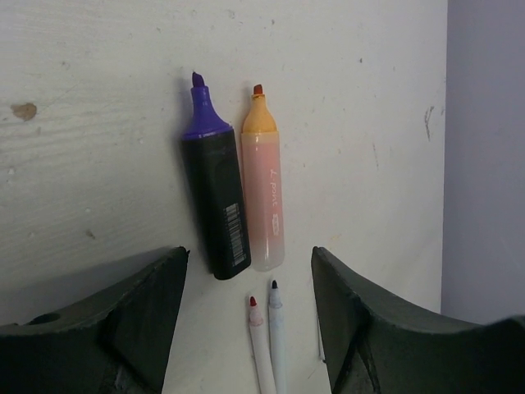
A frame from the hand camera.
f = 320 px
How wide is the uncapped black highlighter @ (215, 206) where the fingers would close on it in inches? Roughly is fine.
Roughly 1 inch

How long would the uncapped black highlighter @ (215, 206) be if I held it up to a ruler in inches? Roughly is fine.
Roughly 4 inches

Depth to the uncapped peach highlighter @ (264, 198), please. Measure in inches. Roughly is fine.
Roughly 7 inches

